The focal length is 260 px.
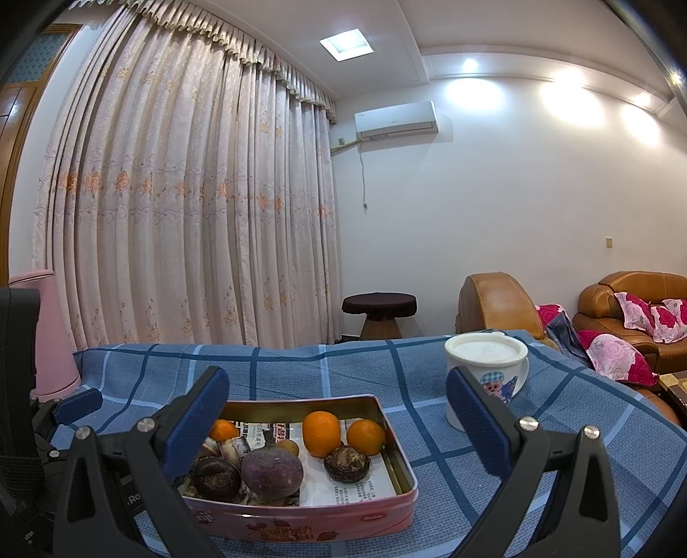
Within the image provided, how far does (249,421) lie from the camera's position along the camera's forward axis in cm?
27.0

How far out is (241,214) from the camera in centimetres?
148.2

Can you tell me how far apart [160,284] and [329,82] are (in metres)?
2.488

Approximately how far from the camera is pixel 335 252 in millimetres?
2594

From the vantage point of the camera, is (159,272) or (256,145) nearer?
(159,272)

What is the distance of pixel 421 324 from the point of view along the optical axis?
2480 millimetres

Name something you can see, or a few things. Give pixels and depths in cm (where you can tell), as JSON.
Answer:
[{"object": "pink cylindrical appliance", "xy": [47, 335]}, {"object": "purple round fruit", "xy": [272, 472], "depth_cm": 16.3}, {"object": "pink tin box", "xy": [404, 466], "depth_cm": 16.1}, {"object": "white lidded mug", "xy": [485, 380]}]

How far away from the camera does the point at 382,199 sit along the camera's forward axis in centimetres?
245.1

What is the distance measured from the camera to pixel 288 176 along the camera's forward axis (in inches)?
76.74

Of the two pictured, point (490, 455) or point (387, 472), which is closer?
point (490, 455)

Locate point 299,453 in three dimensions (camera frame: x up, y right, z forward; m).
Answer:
(-0.165, -0.037, 0.235)

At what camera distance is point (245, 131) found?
1.420m

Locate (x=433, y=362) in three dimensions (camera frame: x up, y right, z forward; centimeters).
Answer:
(-9.9, 14.4, 35.7)

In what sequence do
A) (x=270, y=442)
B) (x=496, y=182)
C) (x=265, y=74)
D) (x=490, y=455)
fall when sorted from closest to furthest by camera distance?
(x=490, y=455), (x=270, y=442), (x=265, y=74), (x=496, y=182)

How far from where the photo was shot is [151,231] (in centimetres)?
101.5

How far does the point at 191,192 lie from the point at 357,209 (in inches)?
68.54

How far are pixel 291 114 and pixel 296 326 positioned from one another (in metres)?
1.875

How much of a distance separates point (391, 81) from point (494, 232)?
6.132ft
